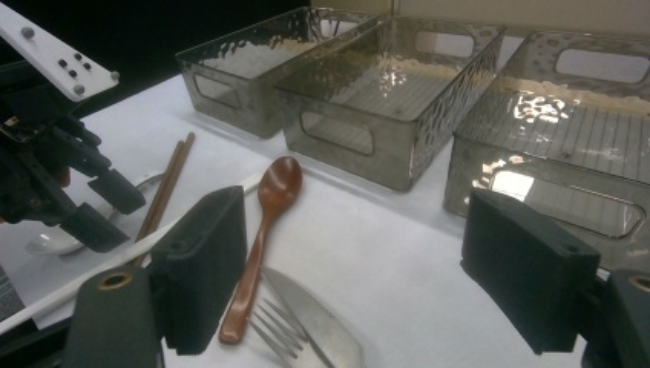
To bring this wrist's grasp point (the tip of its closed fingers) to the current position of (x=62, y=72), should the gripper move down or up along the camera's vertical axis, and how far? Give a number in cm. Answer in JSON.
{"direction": "up", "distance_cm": 7.7}

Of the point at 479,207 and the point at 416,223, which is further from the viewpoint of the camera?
the point at 416,223

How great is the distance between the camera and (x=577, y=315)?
0.07 m

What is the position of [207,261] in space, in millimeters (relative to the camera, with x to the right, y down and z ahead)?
(-24, 16, 68)

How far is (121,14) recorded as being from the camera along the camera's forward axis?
554 mm

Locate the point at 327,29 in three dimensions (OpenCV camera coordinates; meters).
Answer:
(0.005, -0.262, 0.564)

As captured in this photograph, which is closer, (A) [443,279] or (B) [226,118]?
(A) [443,279]

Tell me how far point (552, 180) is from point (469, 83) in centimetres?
17.0

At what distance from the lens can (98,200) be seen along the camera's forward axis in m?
0.34

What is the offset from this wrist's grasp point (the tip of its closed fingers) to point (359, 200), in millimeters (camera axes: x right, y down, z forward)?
(23, 8, 196)

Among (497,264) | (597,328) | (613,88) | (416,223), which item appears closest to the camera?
(597,328)

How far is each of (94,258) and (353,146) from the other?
0.25m

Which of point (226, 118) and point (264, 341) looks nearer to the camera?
point (264, 341)

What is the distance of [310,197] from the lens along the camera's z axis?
318 mm

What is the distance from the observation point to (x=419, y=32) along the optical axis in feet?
1.53

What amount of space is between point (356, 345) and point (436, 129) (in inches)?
7.91

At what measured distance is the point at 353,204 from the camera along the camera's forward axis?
0.998ft

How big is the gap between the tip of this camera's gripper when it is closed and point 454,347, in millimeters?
149

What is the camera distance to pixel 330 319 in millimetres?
214

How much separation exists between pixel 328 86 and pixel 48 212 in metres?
0.30

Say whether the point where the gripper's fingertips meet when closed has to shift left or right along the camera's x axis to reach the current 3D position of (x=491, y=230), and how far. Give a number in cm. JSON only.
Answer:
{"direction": "right", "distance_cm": 3.5}

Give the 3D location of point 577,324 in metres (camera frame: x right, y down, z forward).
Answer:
(0.052, 0.029, 0.069)

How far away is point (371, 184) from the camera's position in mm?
322

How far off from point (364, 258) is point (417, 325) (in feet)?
0.21

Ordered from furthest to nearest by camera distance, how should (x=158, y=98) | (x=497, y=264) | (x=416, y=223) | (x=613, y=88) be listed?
(x=158, y=98)
(x=613, y=88)
(x=416, y=223)
(x=497, y=264)

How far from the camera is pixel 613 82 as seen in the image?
0.37 m

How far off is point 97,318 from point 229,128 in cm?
39.8
